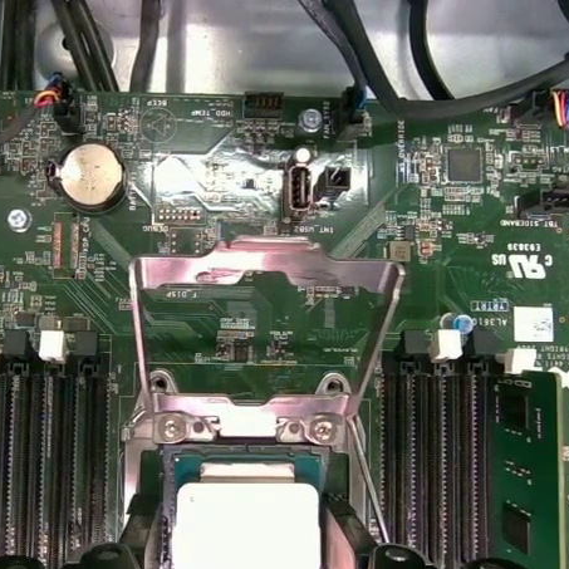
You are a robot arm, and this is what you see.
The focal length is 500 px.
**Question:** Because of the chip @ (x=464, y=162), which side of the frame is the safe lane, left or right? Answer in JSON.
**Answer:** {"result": "left"}

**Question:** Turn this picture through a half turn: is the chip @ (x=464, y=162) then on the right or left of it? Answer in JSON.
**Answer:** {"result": "left"}

